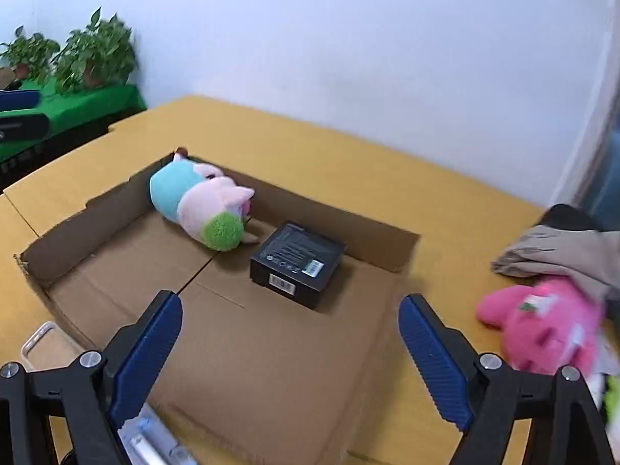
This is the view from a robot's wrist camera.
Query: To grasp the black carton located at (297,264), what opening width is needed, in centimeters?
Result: 10.9 cm.
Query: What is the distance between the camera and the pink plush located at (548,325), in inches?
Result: 11.1 in.
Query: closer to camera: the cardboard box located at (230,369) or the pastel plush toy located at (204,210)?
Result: The cardboard box.
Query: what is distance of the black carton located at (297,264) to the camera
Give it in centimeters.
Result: 41.7 cm.
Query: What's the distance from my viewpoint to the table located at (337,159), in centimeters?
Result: 80.2 cm.
